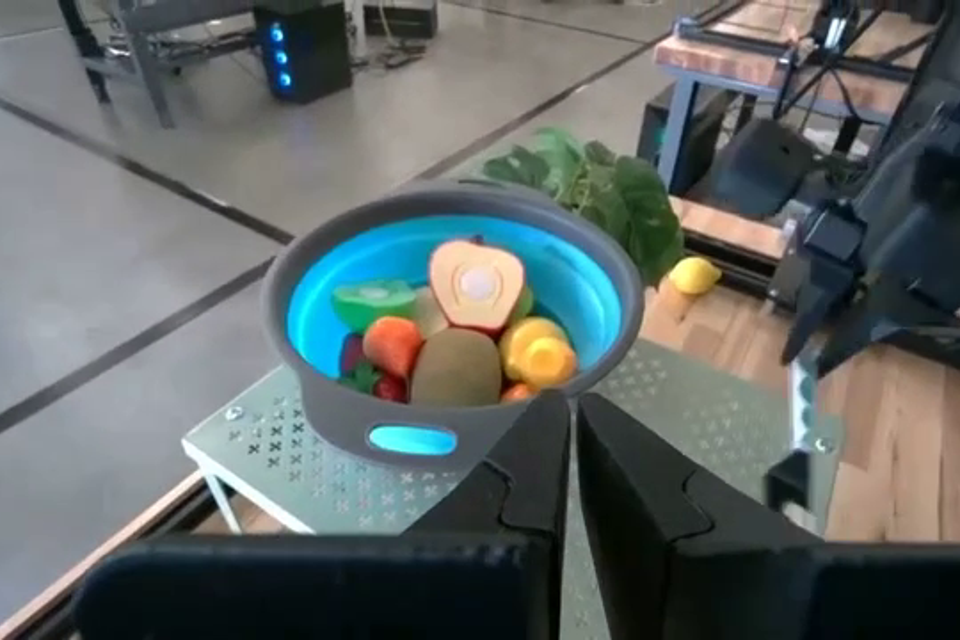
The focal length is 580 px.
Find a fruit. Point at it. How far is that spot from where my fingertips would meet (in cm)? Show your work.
Where the fingertips would meet: at (568, 425), depth ≈ 11.0 cm
Fruit: at (392, 340), depth ≈ 30.7 cm
Forward = object depth - fingertip depth = 30.7 - 11.0 = 19.7 cm
Right of the fingertips ≈ -7.6 cm
Down from the fingertips ≈ -1.1 cm
Total distance = √(forward² + right² + down²) = √(19.7² + (-7.6)² + (-1.1)²) = 21.1 cm
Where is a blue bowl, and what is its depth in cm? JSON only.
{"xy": [376, 242], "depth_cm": 36.3}
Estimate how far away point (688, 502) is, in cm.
6.5
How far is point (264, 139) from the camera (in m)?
2.97
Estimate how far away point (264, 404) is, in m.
0.34
